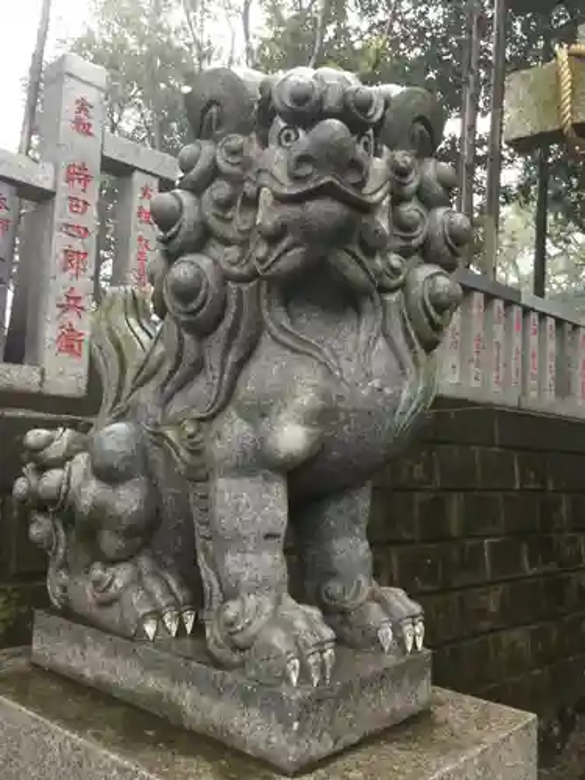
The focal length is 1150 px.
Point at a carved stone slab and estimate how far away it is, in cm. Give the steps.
Location: (241, 698)
Edge pixels: (31, 657), (428, 707)
Span in pixels = √((428 − 31)² + (707 − 657)²) = 400 px
Actual span ≈ 68.1 cm
Depth = focal length × actual span / span in pixels = 1150 × 68.1 / 400 = 195.8 cm
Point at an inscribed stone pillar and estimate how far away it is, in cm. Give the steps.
Location: (67, 223)
Edge pixels: (58, 392), (77, 58)
Span in pixels = √((77 − 58)² + (392 − 58)²) = 335 px
Actual span ≈ 94.7 cm
Depth = focal length × actual span / span in pixels = 1150 × 94.7 / 335 = 325.1 cm
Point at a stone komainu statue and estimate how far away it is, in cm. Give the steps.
Location: (262, 378)
Edge pixels: (187, 631), (351, 78)
Span in pixels = √((351 − 187)² + (631 − 78)²) = 577 px
Actual span ≈ 102.1 cm
Depth = focal length × actual span / span in pixels = 1150 × 102.1 / 577 = 203.5 cm
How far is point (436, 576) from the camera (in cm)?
423.3
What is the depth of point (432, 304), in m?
2.069
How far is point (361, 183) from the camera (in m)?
1.921
